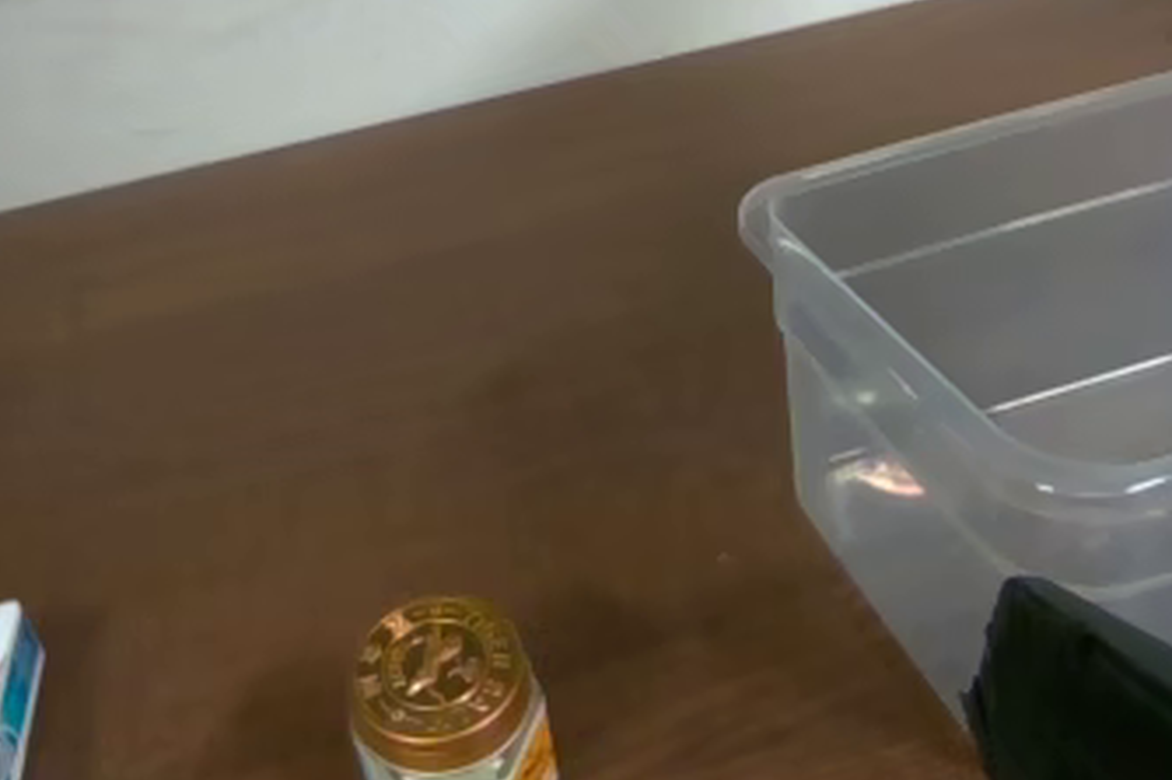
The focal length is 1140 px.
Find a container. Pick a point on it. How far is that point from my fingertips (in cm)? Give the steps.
Where the fingertips would meet: pixel (431, 646), depth ≈ 9.5 cm
Container: pixel (449, 701), depth ≈ 23.6 cm
Ahead = object depth - fingertip depth = 23.6 - 9.5 = 14.1 cm
Right of the fingertips ≈ 0.2 cm
Down from the fingertips ≈ 6.1 cm
Straight-line distance = √(ahead² + right² + down²) = √(14.1² + 0.2² + 6.1²) = 15.4 cm
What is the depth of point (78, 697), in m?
0.32
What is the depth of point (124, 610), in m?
0.34
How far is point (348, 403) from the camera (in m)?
0.41
